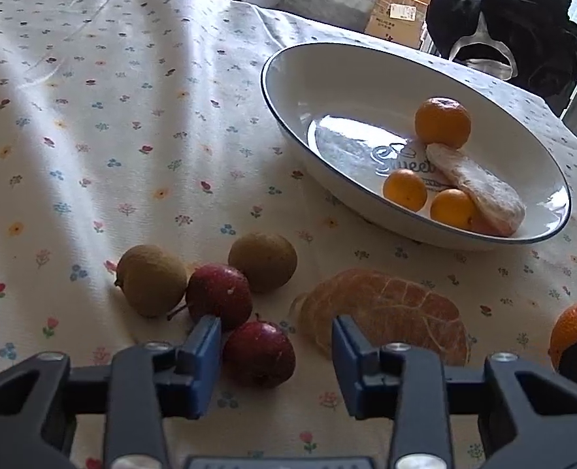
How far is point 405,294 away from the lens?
0.637 ft

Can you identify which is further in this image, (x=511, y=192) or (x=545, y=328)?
(x=511, y=192)

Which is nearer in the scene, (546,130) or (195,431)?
(195,431)

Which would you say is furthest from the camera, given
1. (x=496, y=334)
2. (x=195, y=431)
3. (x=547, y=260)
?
(x=547, y=260)

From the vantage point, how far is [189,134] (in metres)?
0.262

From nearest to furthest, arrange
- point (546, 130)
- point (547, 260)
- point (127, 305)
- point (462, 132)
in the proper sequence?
point (127, 305)
point (547, 260)
point (462, 132)
point (546, 130)

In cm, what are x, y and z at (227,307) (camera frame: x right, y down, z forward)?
(-2.2, 2.7, 17.4)

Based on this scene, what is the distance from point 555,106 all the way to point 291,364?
51.56 inches

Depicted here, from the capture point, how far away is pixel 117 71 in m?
0.307

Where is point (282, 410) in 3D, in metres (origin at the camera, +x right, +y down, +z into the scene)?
(-0.002, 0.063, 0.167)

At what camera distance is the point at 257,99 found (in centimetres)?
32.6

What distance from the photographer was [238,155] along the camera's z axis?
273 millimetres

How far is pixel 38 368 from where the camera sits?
83 millimetres

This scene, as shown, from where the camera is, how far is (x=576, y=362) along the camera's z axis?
0.546 ft

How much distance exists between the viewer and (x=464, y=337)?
0.637ft

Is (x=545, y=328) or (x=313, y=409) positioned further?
(x=545, y=328)

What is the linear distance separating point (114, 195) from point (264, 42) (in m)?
0.253

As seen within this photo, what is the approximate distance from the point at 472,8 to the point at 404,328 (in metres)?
1.196

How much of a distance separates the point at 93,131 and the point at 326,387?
186 millimetres

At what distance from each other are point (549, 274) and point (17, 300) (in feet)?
0.940

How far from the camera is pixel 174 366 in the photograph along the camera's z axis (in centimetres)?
10.2

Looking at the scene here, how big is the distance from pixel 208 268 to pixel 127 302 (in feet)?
0.113

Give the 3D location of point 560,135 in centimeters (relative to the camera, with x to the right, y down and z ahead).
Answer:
(29.6, -10.4, 46.1)
